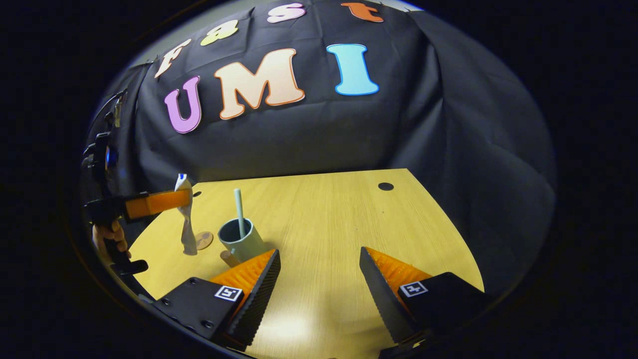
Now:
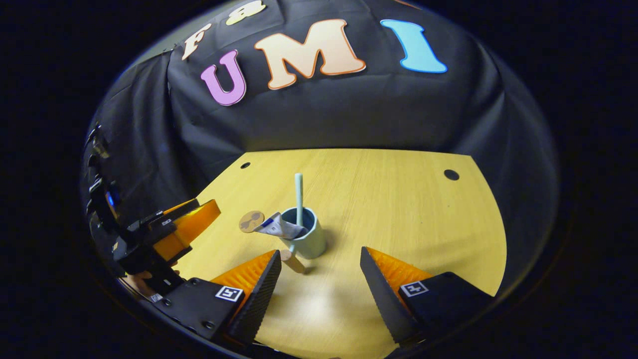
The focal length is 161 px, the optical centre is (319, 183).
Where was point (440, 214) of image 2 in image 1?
[377, 220]
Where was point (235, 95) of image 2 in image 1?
[191, 123]
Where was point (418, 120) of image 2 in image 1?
[352, 142]
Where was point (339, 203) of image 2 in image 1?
[279, 221]
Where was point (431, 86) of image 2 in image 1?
[363, 107]
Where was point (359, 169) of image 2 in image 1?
[297, 191]
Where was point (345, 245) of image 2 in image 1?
[285, 256]
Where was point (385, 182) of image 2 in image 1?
[321, 200]
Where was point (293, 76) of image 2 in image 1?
[242, 106]
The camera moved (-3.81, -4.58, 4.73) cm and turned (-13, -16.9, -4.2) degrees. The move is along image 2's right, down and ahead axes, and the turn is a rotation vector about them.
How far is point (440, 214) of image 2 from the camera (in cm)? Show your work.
In image 1: (377, 220)
Lens distortion: too large to triangulate
Depth ≈ 30.4 cm
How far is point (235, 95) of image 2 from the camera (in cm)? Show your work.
In image 1: (191, 123)
Lens distortion: too large to triangulate
Depth ≈ 52.5 cm
